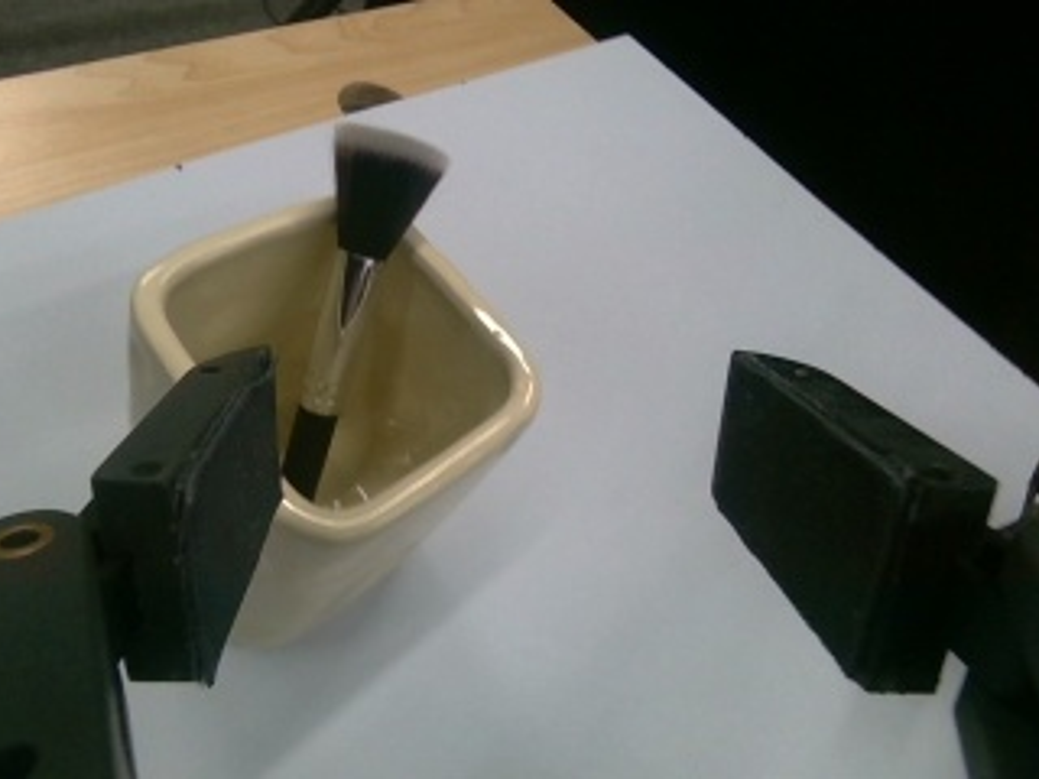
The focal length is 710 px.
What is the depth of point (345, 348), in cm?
19.1
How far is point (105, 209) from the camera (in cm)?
29.9
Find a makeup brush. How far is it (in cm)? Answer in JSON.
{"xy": [388, 167], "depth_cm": 17.8}
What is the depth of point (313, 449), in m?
0.20
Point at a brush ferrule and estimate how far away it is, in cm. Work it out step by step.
Location: (349, 287)
Edge pixels: (313, 411), (361, 256)
Size in the image = sqrt((361 - 313)^2 + (411 - 256)^2) = 162 px
Actual size: about 4.5 cm
Depth = focal length * actual size / size in the image = 710 * 4.5 / 162 = 19.7 cm
